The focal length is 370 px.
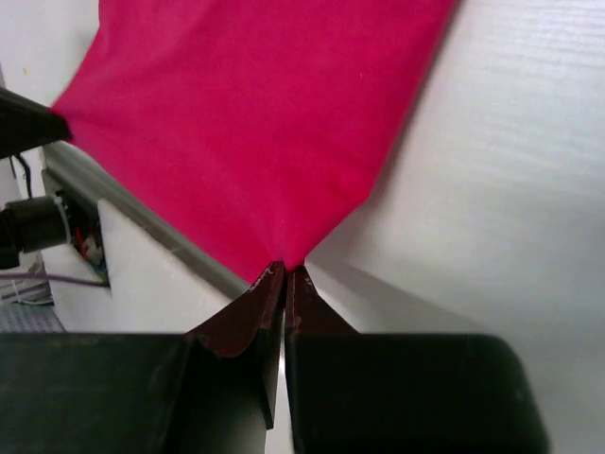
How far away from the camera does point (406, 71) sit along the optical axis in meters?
0.13

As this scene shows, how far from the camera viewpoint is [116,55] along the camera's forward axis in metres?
0.25

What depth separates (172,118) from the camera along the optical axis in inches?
8.81

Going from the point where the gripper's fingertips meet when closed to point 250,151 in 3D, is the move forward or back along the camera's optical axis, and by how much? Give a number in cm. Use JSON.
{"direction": "forward", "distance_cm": 3.9}

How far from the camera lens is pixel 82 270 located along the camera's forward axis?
503mm

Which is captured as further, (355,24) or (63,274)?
(63,274)

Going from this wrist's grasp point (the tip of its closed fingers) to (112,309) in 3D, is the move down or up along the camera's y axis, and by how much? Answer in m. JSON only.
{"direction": "down", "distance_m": 0.080}

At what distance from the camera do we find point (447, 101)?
0.410 ft

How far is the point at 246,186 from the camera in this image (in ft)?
0.64

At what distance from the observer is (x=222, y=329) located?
0.08m

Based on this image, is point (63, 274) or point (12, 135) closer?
point (12, 135)

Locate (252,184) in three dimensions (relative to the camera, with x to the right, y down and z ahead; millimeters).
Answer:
(-26, -25, 191)

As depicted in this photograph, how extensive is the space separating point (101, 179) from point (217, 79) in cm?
25.5

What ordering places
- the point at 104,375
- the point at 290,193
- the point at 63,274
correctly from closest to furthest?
the point at 104,375
the point at 290,193
the point at 63,274

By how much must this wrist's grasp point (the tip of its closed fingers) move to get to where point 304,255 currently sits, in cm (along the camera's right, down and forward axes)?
(0.7, -0.7, 0.7)

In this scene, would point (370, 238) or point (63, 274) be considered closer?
point (370, 238)

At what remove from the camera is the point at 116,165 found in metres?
0.27

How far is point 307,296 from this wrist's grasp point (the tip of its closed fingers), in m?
0.04

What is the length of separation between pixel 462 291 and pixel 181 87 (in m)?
0.18

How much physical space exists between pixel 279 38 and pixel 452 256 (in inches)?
4.56

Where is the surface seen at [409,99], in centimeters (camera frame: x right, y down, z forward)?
(3.9, -4.8, 13.3)

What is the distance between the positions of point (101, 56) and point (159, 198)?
120mm

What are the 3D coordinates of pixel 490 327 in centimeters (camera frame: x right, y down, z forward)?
(6.9, 3.5, 13.6)

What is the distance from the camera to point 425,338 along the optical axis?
0.114 ft

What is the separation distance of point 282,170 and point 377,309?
79 millimetres

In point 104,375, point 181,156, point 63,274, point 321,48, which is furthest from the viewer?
point 63,274

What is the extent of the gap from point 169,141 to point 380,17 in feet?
0.50
